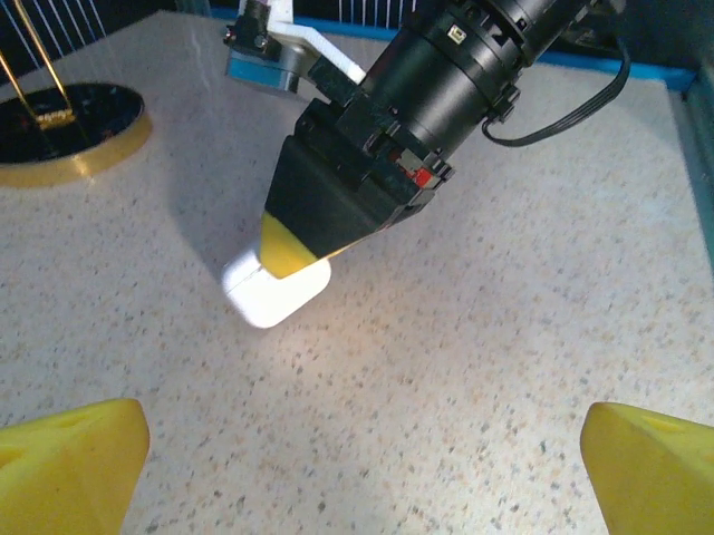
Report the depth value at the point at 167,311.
~27 cm
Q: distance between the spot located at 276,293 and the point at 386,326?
~7 cm
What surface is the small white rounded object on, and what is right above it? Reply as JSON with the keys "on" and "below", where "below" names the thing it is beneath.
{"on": "speckled countertop", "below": "black and yellow robot gripper"}
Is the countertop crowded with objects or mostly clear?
The countertop is mostly clear.
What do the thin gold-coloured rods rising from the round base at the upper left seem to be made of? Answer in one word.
Metal
